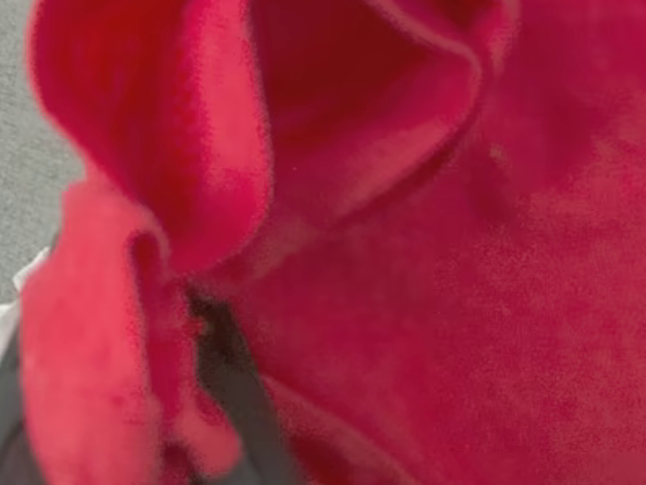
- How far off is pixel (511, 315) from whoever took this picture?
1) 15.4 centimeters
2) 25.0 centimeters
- 1) 15.4 centimeters
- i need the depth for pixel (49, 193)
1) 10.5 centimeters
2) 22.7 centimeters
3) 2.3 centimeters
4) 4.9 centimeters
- 2) 22.7 centimeters
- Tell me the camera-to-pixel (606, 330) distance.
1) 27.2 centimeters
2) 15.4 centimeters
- 2) 15.4 centimeters
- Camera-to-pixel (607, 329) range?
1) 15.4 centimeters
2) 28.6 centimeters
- 1) 15.4 centimeters
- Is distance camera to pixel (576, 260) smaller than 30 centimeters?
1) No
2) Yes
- 2) Yes
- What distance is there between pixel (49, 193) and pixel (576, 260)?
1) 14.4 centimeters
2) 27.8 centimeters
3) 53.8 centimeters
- 1) 14.4 centimeters
